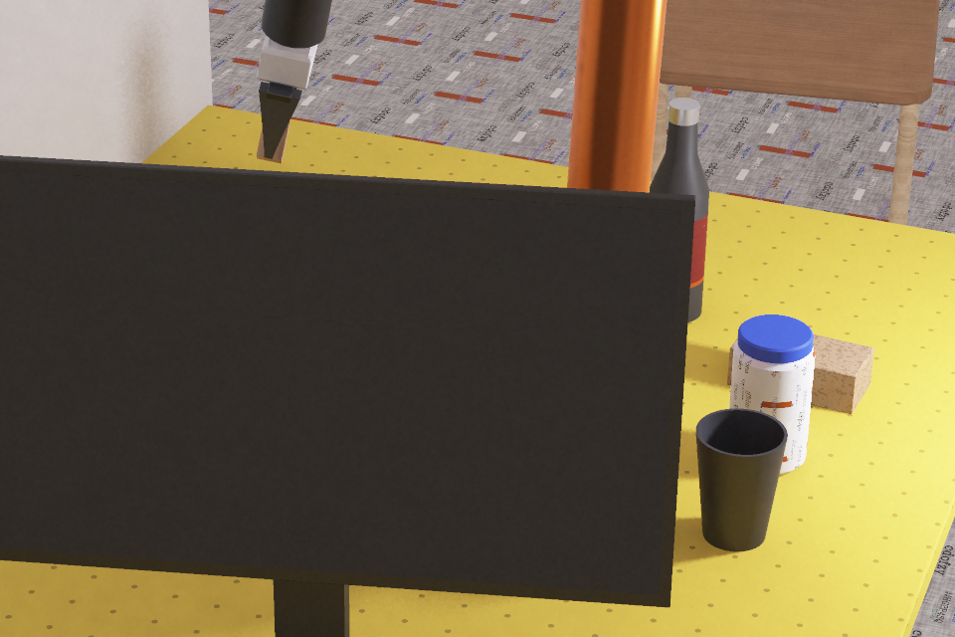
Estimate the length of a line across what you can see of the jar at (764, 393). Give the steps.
True size ≈ 7.2 cm
Endpoints: (730, 390), (811, 397)
Size in the image = √((811 - 730)² + (397 - 390)²) = 81 px
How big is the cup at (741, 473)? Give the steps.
True size ≈ 12.3 cm
Endpoints: (741, 409), (741, 550)
Size in the image = 550 - 409 = 141 px
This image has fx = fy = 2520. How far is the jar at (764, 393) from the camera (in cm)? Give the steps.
Distance = focal length × true size / size in the image = 2520 × 7.2 / 81 = 224.0 cm
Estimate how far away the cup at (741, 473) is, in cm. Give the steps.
Distance = focal length × true size / size in the image = 2520 × 12.3 / 141 = 219.8 cm
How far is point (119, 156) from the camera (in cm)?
281.2
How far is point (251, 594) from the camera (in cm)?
213.5
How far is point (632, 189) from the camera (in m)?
2.009
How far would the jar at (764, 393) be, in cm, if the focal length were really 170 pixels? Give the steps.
Distance = focal length × true size / size in the image = 170 × 7.2 / 81 = 15.1 cm
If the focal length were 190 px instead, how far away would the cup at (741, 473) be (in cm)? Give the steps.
Distance = focal length × true size / size in the image = 190 × 12.3 / 141 = 16.6 cm
